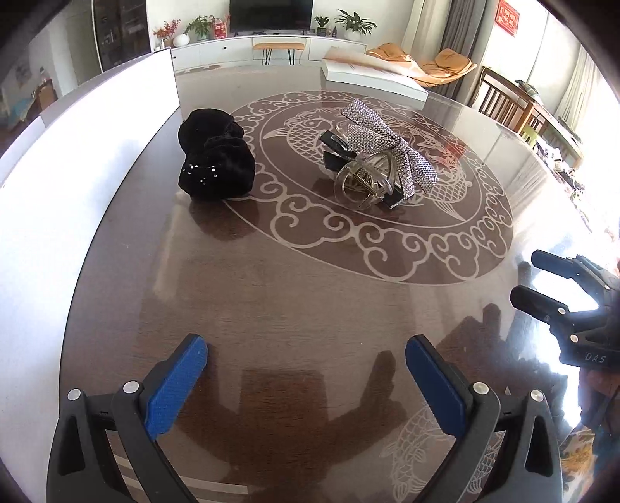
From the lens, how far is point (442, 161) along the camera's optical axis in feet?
0.748

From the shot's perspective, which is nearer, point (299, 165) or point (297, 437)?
point (297, 437)

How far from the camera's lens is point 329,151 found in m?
0.206

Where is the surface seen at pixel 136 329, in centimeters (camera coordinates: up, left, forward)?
(-3.7, 10.1, 11.5)

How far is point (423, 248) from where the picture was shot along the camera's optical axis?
0.160m

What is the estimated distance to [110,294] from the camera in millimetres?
123

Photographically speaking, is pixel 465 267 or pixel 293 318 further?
pixel 465 267

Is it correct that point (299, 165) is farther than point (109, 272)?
Yes

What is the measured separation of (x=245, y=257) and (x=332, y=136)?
11.9cm

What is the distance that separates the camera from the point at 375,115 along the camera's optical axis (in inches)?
5.54

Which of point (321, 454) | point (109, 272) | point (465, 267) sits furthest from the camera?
point (465, 267)

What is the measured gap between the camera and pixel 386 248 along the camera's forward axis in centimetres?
15.7

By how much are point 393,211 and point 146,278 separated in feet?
0.610

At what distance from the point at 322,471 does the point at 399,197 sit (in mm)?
186

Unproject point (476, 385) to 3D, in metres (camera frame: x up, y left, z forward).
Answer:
(-0.043, -0.063, 0.062)

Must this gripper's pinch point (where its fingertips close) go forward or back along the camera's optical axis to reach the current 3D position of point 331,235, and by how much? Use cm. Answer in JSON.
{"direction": "forward", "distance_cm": 2.8}

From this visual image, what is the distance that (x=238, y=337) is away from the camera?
0.121m

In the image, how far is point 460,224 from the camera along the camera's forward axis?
17.8 cm

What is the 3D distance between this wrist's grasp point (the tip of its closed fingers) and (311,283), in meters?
0.028

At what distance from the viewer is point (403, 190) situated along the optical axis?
0.151 m

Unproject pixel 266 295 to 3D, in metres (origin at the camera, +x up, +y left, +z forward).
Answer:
(-0.015, 0.021, 0.134)

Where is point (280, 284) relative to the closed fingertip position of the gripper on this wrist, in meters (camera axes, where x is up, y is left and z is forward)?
(0.025, 0.013, 0.007)

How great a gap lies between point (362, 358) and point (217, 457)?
0.313ft

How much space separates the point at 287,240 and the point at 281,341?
0.065 m

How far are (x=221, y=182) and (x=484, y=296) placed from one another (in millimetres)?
209

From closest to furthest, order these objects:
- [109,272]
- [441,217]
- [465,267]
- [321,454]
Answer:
[321,454] → [109,272] → [465,267] → [441,217]

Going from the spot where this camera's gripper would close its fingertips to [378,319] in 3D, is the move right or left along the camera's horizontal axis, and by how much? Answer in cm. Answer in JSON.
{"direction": "right", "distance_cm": 4.4}
